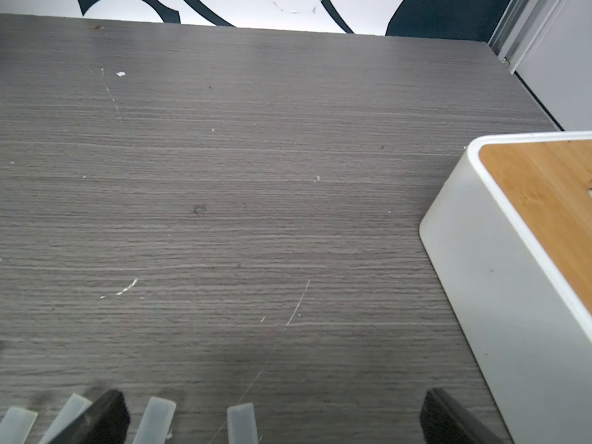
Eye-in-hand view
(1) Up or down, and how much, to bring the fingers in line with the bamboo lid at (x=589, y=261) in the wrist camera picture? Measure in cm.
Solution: 2.4 centimeters up
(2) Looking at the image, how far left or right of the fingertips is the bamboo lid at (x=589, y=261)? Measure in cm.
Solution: 12.0 centimeters to the right
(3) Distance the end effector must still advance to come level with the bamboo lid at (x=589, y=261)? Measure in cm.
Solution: 4.0 centimeters
